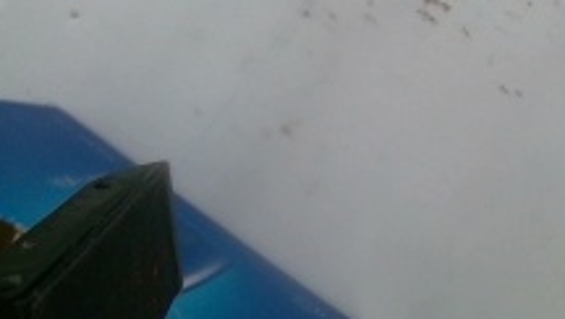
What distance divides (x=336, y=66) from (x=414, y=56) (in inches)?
2.01

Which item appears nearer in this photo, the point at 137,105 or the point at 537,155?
the point at 537,155

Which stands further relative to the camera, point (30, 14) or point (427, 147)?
point (30, 14)

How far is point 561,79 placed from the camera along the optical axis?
34.5 cm

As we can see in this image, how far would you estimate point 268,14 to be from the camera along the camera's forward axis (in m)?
0.369

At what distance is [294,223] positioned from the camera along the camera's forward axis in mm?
371

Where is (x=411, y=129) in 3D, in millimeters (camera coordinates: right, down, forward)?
(84, -19, 359)

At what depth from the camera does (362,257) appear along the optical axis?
0.366m

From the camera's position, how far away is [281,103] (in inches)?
14.56

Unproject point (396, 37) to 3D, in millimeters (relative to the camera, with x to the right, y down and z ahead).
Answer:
(73, -78, 358)

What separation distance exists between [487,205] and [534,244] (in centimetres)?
4.0

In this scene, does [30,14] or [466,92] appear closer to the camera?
[466,92]

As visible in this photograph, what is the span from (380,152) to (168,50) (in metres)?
0.151

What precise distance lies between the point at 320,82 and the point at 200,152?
0.090m

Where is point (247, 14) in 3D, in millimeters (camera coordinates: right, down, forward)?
(-21, -93, 371)

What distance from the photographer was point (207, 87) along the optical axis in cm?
37.6

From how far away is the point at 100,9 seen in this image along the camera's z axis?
38.4cm

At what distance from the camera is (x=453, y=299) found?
1.178ft

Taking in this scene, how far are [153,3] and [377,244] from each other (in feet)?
0.695

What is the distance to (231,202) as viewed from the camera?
376 mm

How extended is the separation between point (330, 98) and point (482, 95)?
0.322ft
